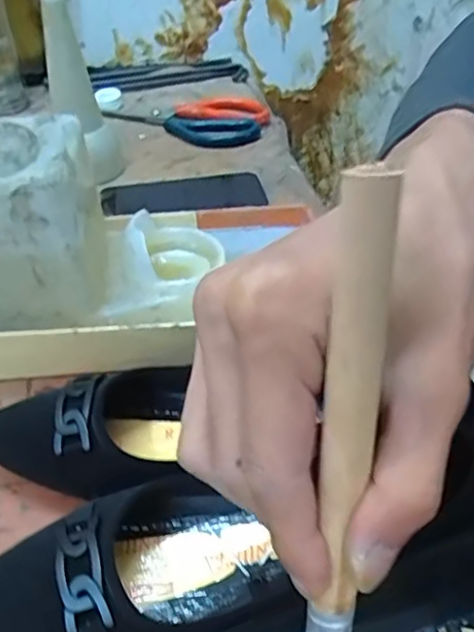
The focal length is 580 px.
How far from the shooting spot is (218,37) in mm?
827

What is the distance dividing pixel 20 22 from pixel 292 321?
726 mm

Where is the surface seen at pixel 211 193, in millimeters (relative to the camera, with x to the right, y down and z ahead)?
(-25, -100, 589)

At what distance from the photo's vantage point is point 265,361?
15.6cm

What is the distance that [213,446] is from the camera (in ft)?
0.60

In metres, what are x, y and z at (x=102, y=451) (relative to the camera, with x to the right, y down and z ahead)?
(-0.067, 0.071, 0.280)

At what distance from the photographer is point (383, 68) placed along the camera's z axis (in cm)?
89.4

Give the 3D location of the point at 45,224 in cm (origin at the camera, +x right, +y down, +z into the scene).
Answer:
(-10.4, -4.2, 33.5)

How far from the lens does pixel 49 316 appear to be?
37.0cm

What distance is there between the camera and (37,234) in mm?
335

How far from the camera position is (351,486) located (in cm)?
16.3

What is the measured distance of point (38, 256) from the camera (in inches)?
13.53

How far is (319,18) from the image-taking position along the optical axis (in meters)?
0.85

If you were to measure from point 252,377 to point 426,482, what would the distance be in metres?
0.06
